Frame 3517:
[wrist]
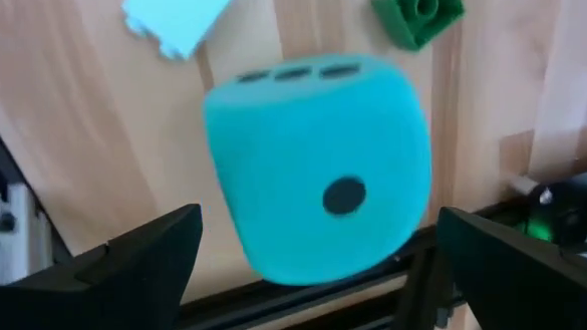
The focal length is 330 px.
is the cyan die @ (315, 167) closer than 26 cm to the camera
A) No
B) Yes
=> B
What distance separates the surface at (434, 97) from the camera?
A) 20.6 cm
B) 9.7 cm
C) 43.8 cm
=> A
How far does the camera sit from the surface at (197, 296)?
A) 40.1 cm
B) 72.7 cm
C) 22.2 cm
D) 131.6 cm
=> C
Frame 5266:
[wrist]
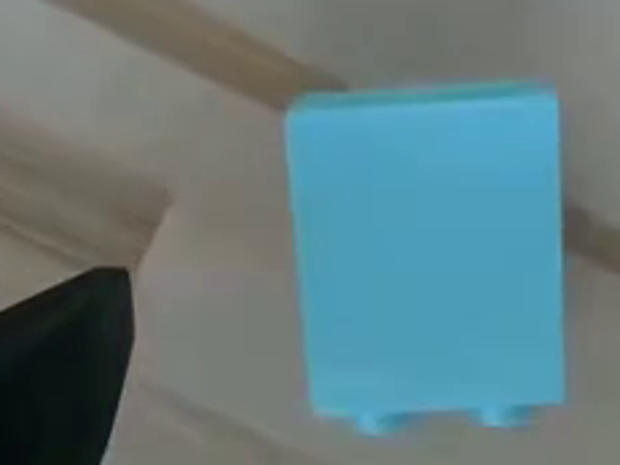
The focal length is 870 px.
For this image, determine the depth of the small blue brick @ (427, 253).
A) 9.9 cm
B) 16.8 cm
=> A
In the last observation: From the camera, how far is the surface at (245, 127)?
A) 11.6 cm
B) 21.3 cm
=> A
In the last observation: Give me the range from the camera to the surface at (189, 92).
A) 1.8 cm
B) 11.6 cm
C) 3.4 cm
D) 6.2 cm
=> B
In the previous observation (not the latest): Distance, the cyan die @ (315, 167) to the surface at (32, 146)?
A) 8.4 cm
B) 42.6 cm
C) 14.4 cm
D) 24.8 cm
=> C
